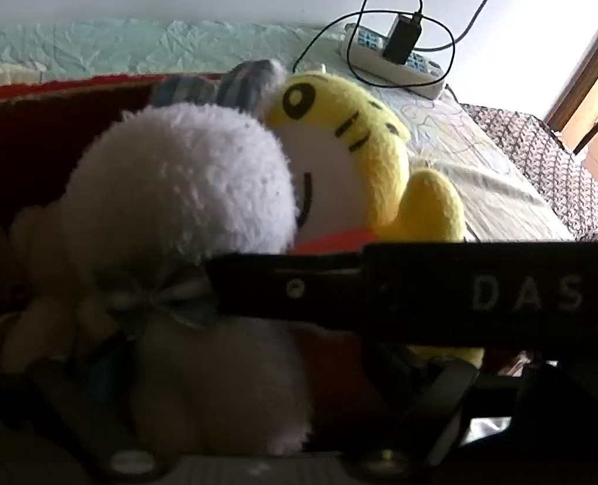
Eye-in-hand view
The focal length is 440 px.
Estimate the depth separation of pixel 476,44 relative to pixel 105,204.
A) 76.2 cm
B) 11.0 cm
C) 21.0 cm
D) 40.0 cm
A) 76.2 cm

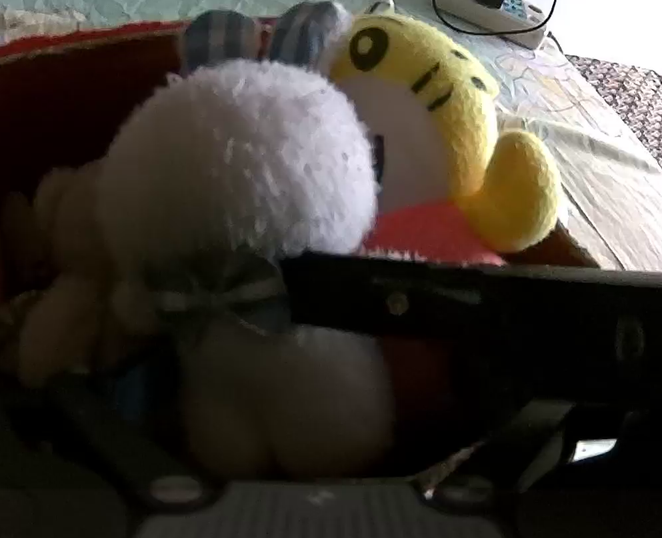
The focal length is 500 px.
Estimate the depth separation of pixel 523,153 relative to pixel 350,359.
A) 1.8 cm
B) 3.5 cm
B) 3.5 cm

